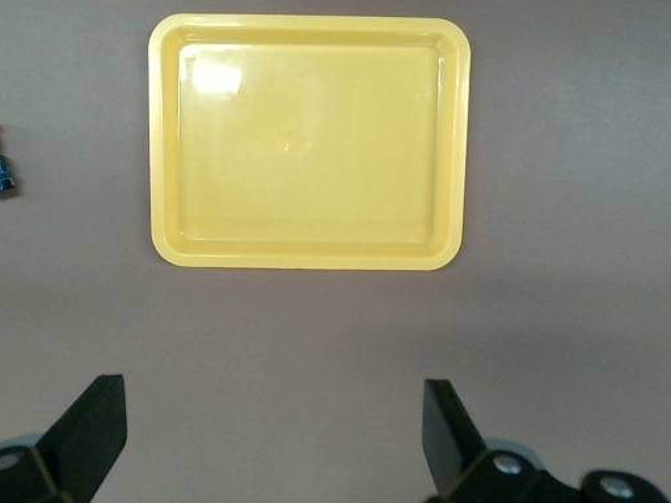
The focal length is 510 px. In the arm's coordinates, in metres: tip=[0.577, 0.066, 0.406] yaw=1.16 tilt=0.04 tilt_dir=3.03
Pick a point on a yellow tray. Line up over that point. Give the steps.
Yellow tray: pixel (307, 136)
Going straight down, the gripper lands at: (303, 229)
Gap right in the picture ≈ 0.005 m
Gap up in the picture ≈ 0.104 m
Picture right, in the arm's axes = (cos(yaw), sin(yaw)) = (cos(1.16), sin(1.16)) = (0.399, 0.917)
Picture up, in the arm's axes = (-sin(yaw), cos(yaw)) = (-0.917, 0.399)
Move = gap right × picture right + gap up × picture up = 0.005 × (0.399, 0.917) + 0.104 × (-0.917, 0.399) = (-0.093, 0.046) m
Target = tip + move = (0.577, 0.066) + (-0.093, 0.046) = (0.484, 0.112) m
Distance to move = √((-0.093)² + 0.046²) = 0.104 m
Lined up before moving (within 0.02 m)? 0.104 ≥ 0.02, so no
